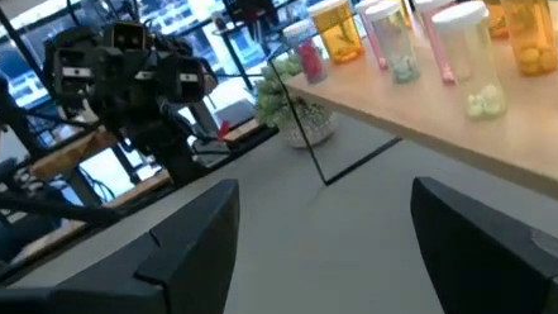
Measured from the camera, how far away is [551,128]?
186 mm

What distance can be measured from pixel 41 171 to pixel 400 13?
6.392ft

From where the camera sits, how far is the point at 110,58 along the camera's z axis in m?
0.52

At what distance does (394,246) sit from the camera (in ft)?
1.25

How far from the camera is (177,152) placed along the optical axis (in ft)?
2.35

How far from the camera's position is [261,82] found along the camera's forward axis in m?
0.63

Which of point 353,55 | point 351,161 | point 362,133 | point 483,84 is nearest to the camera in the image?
point 483,84

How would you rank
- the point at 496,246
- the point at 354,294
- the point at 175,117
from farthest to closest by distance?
the point at 175,117, the point at 354,294, the point at 496,246

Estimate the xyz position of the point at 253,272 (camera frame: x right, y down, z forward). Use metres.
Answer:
(-0.026, 0.121, 0.444)

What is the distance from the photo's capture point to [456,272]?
85 millimetres

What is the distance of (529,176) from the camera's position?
172 mm

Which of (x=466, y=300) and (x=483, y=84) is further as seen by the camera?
(x=483, y=84)

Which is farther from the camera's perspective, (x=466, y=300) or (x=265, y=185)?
(x=265, y=185)

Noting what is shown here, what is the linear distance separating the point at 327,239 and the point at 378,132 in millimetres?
215

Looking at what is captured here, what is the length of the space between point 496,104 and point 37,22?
4.09m

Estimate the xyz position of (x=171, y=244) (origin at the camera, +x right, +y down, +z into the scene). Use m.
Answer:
(-0.018, 0.015, 0.071)

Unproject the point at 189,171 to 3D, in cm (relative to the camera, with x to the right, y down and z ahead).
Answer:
(-15.7, 2.4, 73.6)

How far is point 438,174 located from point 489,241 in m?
0.39

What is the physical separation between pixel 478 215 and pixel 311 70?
347mm

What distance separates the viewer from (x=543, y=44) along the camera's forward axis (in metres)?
0.22

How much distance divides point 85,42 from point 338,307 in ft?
1.52

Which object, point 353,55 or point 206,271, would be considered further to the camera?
point 353,55

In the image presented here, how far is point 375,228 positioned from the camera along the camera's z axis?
0.41 metres
